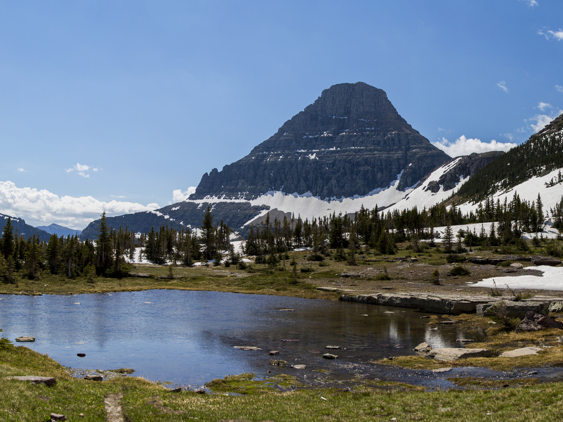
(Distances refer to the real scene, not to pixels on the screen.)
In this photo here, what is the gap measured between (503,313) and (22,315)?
57716 mm

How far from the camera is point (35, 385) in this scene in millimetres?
21714

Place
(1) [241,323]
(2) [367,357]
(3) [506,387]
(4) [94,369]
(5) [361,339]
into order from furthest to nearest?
(1) [241,323]
(5) [361,339]
(2) [367,357]
(4) [94,369]
(3) [506,387]

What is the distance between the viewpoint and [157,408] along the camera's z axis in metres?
22.4

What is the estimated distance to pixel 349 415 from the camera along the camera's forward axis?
22.8 metres

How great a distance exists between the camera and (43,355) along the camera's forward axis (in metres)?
38.0

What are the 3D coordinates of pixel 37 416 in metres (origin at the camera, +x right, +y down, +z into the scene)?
(-8.91, 7.56, 17.56)

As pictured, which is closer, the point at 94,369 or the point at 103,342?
the point at 94,369

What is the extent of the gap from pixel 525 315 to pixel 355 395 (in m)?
43.2

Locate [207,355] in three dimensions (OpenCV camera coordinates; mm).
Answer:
(-6701, 12592, 44615)

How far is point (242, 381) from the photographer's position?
3467 centimetres

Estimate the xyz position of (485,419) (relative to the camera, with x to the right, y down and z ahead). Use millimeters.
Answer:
(7219, 7696, 20941)

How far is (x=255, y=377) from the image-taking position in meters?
36.4

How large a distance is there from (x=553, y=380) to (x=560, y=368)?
5433mm

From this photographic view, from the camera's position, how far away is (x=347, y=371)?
39084 millimetres

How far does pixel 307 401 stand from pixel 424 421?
663cm

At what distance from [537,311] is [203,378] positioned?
173ft

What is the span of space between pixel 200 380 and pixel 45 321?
32581 millimetres

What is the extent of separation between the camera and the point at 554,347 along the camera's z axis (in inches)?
1873

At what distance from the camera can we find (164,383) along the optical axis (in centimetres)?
3390

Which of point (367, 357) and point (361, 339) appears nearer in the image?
point (367, 357)

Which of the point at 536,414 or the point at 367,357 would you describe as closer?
the point at 536,414

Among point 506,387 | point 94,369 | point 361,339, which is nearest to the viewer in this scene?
point 506,387
